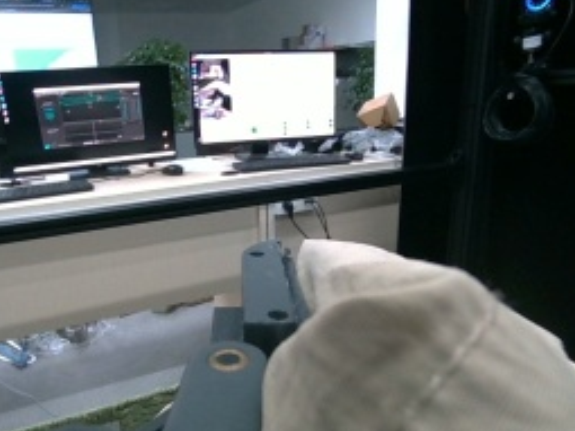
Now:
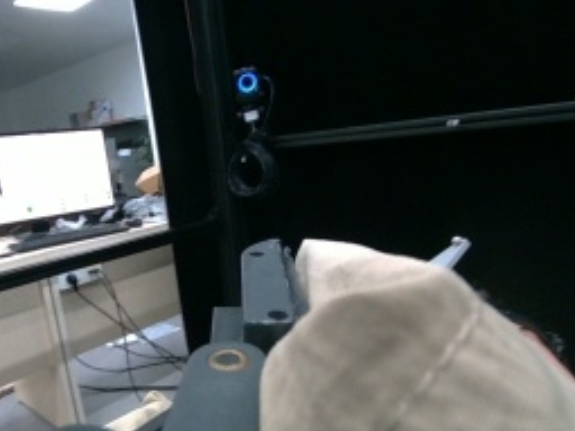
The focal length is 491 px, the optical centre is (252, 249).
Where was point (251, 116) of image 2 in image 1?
[531, 42]
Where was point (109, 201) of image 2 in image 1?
[330, 130]
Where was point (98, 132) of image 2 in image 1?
[330, 54]
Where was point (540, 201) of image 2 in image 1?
out of view
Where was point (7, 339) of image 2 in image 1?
[223, 254]
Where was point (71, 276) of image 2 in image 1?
[288, 203]
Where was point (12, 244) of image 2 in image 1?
[234, 163]
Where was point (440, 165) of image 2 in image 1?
out of view
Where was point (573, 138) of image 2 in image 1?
out of view
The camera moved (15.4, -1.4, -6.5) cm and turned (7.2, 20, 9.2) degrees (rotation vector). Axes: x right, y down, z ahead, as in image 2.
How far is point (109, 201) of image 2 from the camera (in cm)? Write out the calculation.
Same point in image 1: (330, 130)
Lens distortion: small
Without the rotation = (330, 130) rotated by (-7.2, -20, -9.2) degrees = (142, 196)
Disparity in x = 142 - 109 = 33 px
Pixels from centre = 142 - 252 = -110 px
Depth = (focal length * move right - pixels from centre * move ahead) / disparity = (491 * 15.4 - (-110) * (-6.5)) / 33 = (7561.4 - 715) / 33 = 6846.4 / 33 = 207.5 cm
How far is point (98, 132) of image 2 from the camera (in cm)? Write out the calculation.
Same point in image 1: (330, 54)
Lens distortion: small
Without the rotation = (330, 54) rotated by (-7.2, -20, -9.2) degrees = (131, 124)
Disparity in x = 131 - 98 = 33 px
Pixels from centre = 131 - 252 = -121 px
Depth = (focal length * move right - pixels from centre * move ahead) / disparity = (491 * 15.4 - (-121) * (-6.5)) / 33 = (7561.4 - 786.5) / 33 = 6774.9 / 33 = 205.3 cm
